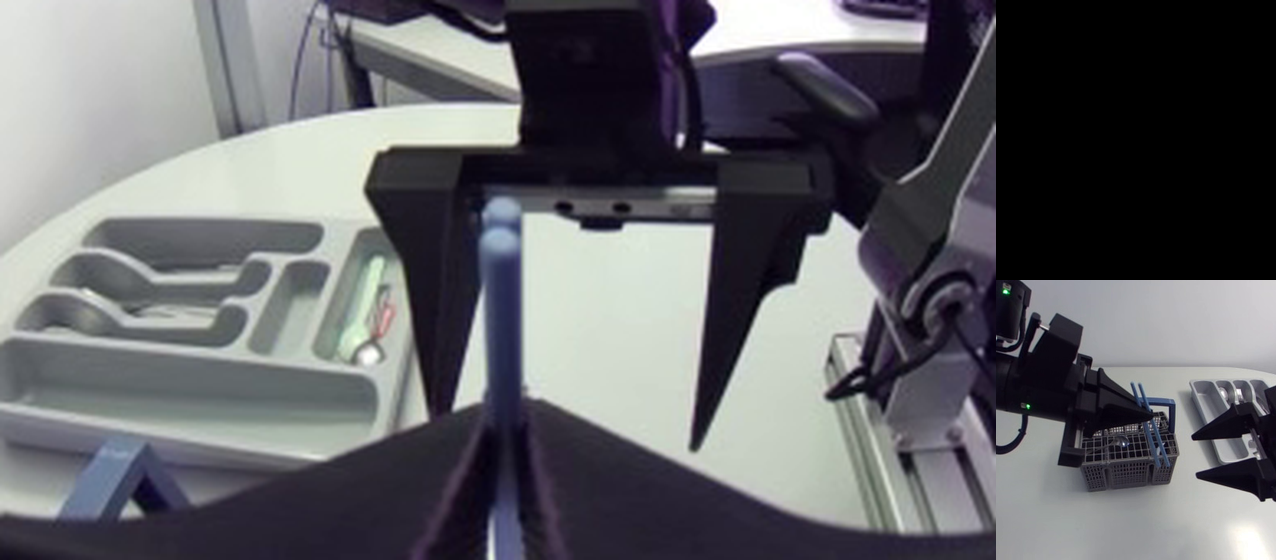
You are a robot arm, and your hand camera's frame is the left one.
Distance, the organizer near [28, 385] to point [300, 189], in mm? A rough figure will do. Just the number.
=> 387
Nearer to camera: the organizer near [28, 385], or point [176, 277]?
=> organizer near [28, 385]
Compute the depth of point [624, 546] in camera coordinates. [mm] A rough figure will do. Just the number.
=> 52
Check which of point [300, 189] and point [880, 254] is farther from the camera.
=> point [300, 189]
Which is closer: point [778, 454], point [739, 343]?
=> point [739, 343]
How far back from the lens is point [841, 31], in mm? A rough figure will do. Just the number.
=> 1206
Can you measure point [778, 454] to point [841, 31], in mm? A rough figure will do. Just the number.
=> 1034
